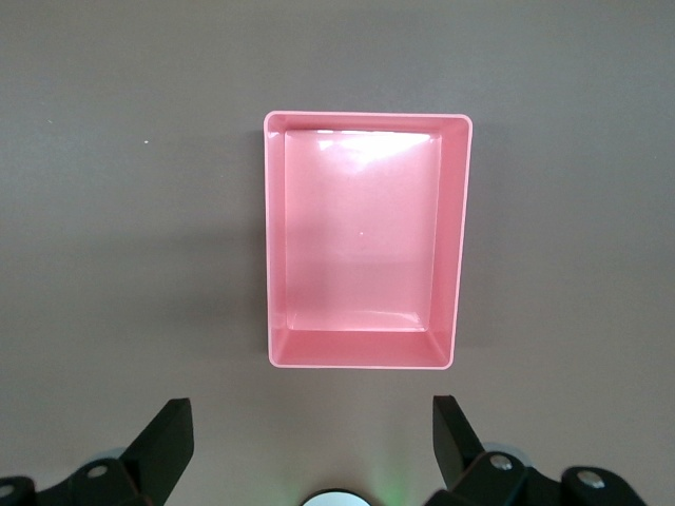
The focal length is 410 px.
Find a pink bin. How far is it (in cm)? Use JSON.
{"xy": [366, 187], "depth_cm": 58.0}
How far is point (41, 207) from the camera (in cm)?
58.3
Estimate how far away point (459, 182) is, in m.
0.501
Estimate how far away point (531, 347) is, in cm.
63.5
